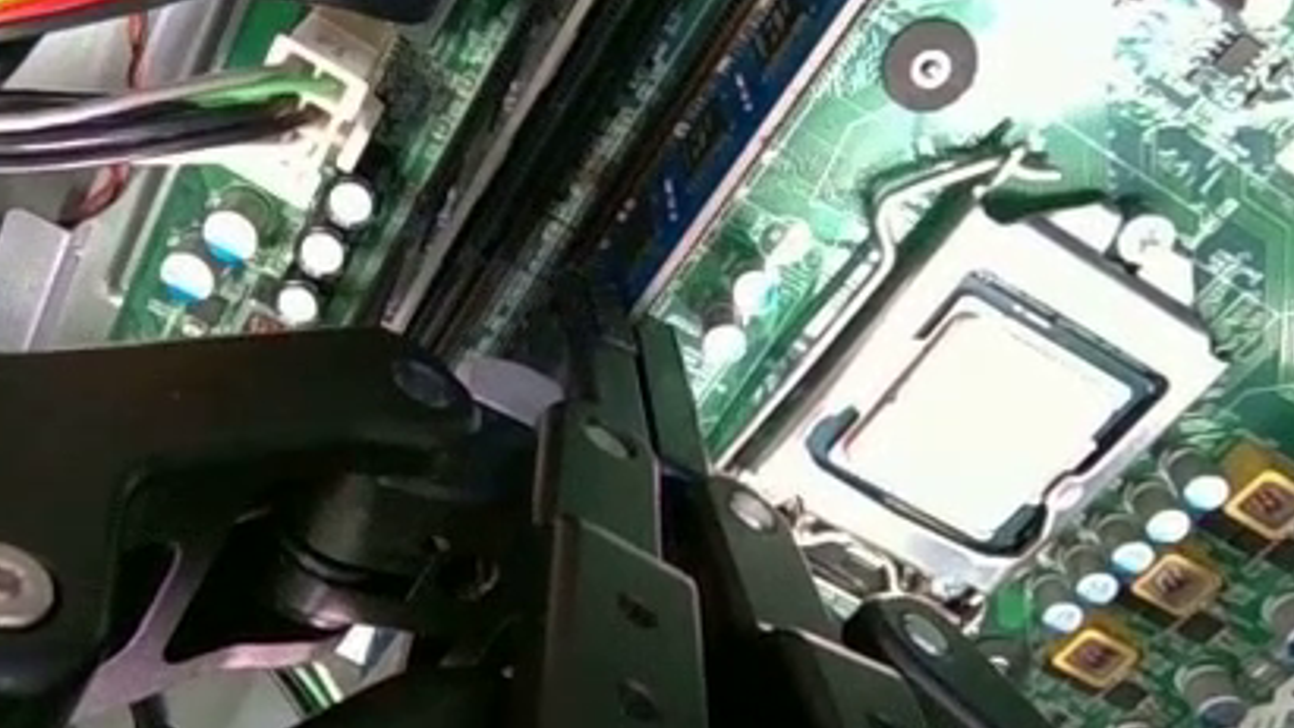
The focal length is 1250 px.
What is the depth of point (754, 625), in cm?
11.0
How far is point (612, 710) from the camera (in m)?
0.082
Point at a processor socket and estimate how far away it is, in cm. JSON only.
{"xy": [999, 373], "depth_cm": 17.8}
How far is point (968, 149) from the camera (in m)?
0.165
